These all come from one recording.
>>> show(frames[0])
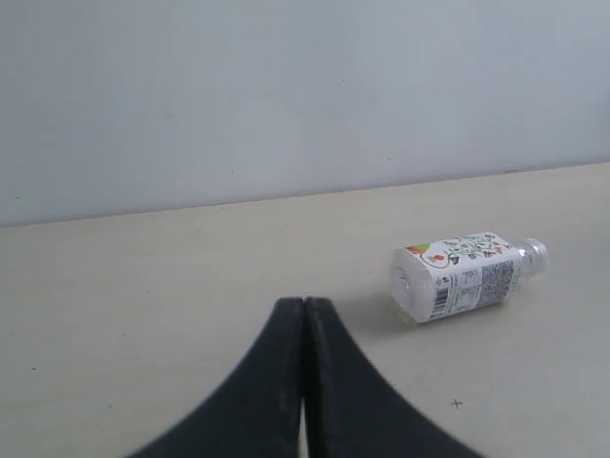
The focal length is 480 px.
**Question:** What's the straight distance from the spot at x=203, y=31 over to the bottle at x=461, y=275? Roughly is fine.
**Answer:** They're about 40cm apart.

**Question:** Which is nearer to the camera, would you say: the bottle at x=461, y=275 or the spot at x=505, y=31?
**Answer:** Closer: the bottle at x=461, y=275

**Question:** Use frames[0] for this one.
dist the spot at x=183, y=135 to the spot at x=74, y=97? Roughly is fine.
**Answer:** Around 13cm, point to point.

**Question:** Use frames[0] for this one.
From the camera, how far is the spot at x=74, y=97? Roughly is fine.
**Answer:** Somewhere near 55cm.

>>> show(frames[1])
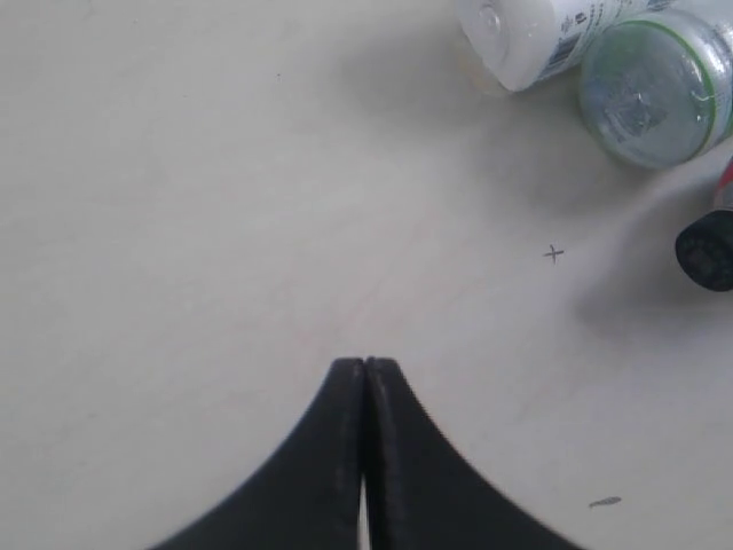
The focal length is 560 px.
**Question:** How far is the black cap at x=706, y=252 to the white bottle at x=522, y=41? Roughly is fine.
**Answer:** Around 12cm, point to point.

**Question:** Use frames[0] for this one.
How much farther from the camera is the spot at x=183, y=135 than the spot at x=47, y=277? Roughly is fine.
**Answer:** 12cm behind.

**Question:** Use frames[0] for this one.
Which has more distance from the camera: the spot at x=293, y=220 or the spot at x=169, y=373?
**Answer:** Farther: the spot at x=293, y=220

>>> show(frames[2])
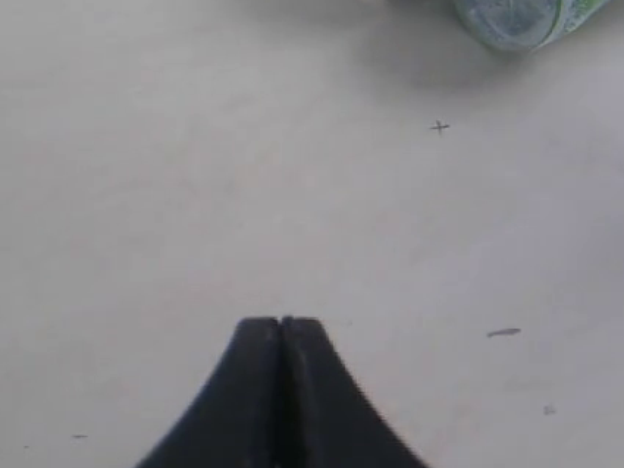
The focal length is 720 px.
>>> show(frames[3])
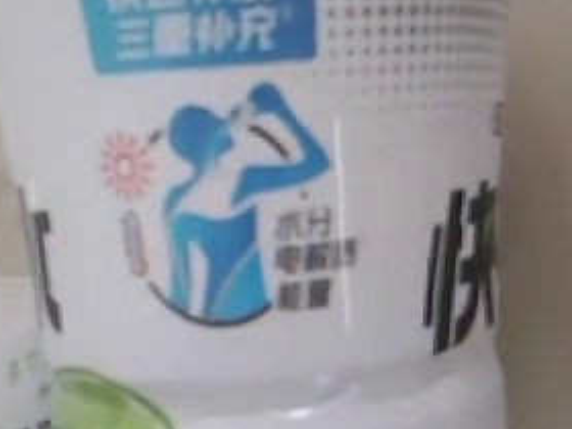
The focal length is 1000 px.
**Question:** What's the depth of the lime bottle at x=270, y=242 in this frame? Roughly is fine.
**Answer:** The depth is 10cm.

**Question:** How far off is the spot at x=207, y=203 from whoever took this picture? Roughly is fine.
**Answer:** The spot at x=207, y=203 sits about 10cm away.

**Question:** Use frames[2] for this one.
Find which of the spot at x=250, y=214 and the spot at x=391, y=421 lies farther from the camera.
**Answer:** It's the spot at x=250, y=214.

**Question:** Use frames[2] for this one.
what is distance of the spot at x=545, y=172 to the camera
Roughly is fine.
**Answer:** It's about 34cm away.

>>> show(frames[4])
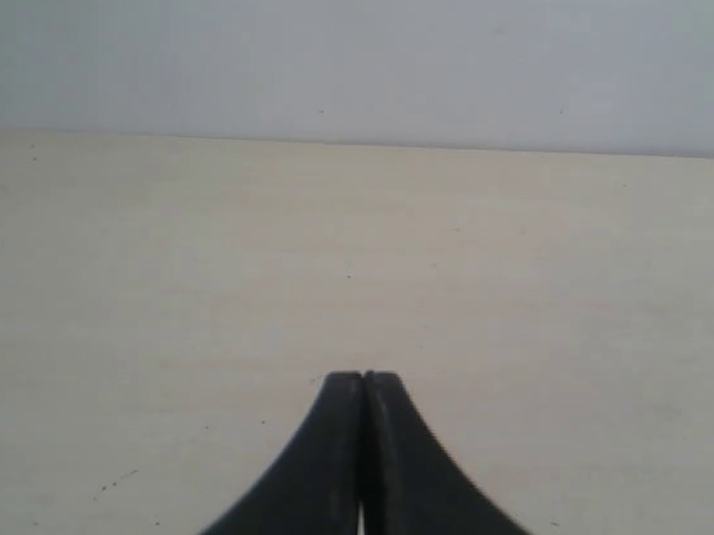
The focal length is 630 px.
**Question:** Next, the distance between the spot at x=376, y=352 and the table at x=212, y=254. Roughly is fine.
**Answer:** Straight line: 16cm.

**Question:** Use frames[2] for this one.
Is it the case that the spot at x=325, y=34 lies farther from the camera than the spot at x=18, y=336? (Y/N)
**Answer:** Y

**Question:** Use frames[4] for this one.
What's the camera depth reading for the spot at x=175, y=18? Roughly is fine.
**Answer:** I'd estimate 62cm.

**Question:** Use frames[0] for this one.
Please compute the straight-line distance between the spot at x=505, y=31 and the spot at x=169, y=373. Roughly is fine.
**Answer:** The distance is about 62cm.

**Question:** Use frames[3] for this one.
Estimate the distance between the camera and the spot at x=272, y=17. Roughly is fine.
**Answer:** Roughly 9cm from the viewpoint.

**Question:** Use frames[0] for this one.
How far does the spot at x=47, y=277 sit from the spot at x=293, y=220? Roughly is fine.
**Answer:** Just about 29cm.

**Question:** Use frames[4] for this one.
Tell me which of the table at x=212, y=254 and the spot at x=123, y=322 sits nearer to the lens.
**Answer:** The nearer one is the spot at x=123, y=322.

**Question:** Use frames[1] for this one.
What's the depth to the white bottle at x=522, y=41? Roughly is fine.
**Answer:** I'd estimate 25cm.

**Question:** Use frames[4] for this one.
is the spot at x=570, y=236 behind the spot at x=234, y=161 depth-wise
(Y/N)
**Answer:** N

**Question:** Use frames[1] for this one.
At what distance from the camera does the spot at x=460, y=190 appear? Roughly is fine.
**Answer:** Somewhere near 27cm.

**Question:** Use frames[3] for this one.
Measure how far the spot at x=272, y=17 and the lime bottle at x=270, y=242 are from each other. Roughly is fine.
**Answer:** The distance is about 2cm.

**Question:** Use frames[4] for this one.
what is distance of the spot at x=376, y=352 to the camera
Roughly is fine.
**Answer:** Looks like 40cm.

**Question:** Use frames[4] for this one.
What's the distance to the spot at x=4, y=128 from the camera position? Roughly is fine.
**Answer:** Close to 68cm.

